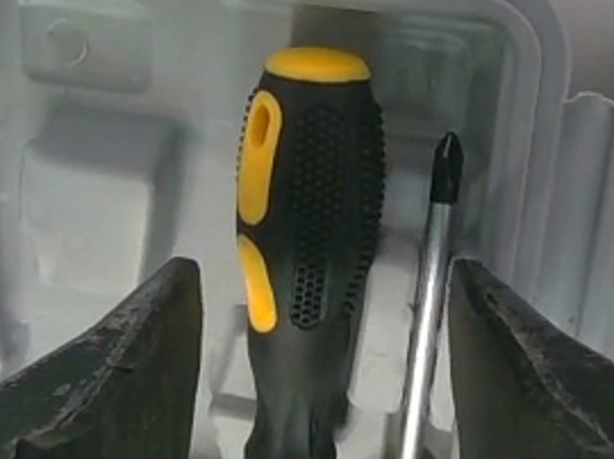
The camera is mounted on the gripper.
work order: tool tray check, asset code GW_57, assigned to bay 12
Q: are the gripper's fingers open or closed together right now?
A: they're open, with a gap between them.
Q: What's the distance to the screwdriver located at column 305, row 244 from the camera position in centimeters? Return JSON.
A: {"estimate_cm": 14.9}
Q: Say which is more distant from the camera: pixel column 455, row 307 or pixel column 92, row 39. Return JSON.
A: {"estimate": "pixel column 92, row 39"}
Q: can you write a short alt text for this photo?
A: a black and yellow handle and a metal shaft with a dark tip lie in a pale plastic tray, with gripper fingers on either side.
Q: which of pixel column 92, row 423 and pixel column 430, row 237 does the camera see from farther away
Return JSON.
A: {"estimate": "pixel column 430, row 237"}
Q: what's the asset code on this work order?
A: GW_57
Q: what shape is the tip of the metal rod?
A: it narrows to a point.
